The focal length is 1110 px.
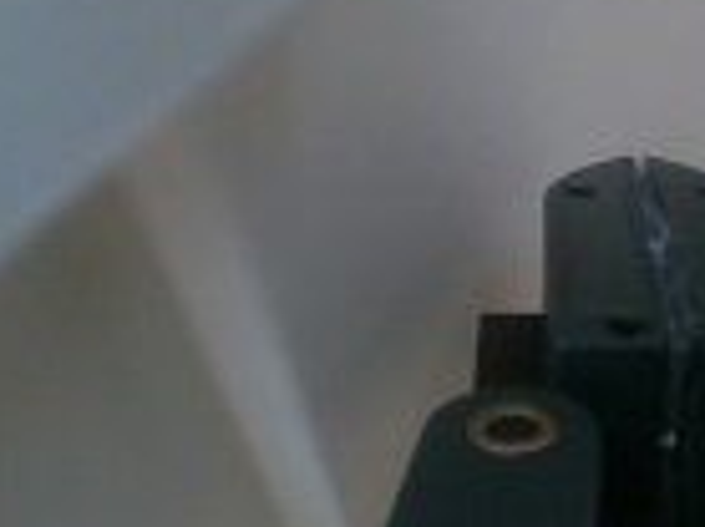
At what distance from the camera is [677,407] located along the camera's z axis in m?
0.075

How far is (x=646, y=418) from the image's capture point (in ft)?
0.249

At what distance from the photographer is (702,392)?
7.5 centimetres

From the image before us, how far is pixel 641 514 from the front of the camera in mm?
78

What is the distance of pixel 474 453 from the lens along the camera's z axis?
0.069 metres
